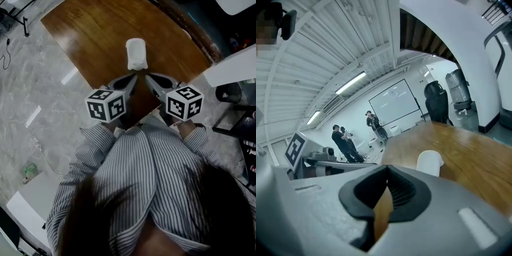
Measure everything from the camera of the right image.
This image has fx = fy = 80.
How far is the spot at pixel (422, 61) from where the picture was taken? 253 cm
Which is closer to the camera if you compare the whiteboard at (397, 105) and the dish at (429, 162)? the dish
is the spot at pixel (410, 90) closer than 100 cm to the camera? no
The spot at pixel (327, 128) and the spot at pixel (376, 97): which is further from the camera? the spot at pixel (327, 128)
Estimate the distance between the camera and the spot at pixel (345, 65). 169 cm
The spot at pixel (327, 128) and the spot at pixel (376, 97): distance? 378 cm
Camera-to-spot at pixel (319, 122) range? 373 cm
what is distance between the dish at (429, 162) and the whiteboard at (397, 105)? 193 cm
